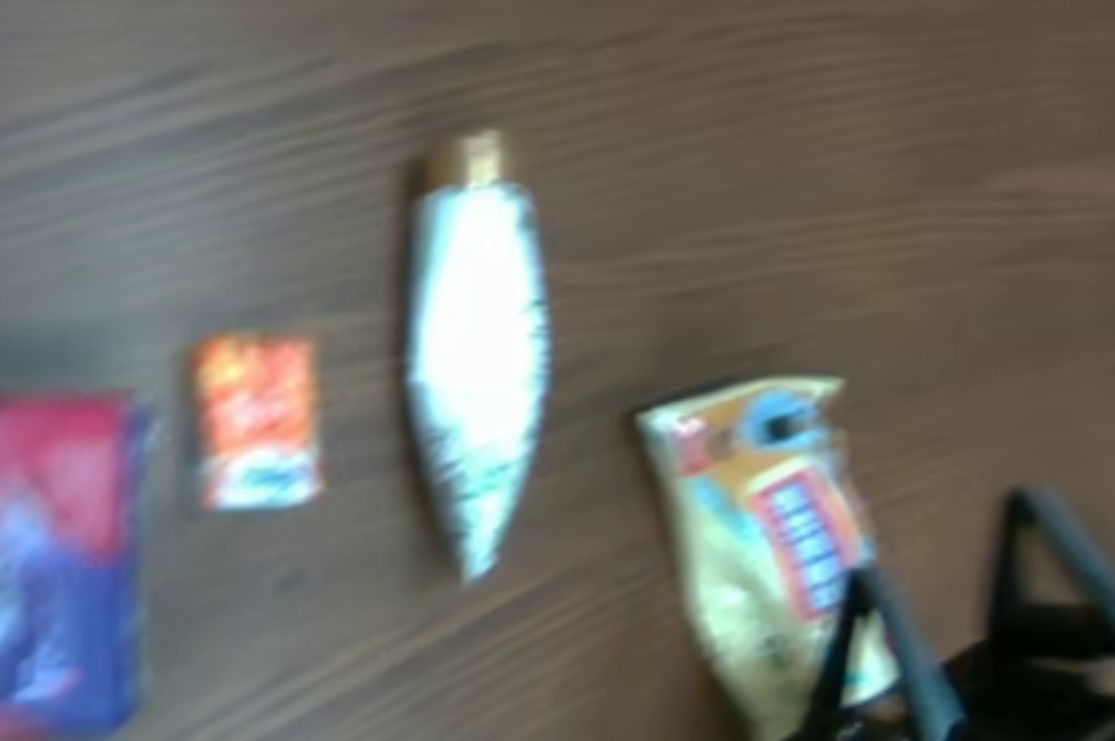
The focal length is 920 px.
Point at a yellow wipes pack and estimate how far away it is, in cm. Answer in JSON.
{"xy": [768, 518], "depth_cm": 51.9}
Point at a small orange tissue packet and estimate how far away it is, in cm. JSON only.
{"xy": [250, 371], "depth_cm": 40.6}
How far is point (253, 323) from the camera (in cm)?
43.6
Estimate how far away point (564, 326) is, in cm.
50.5
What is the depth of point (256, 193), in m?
0.437
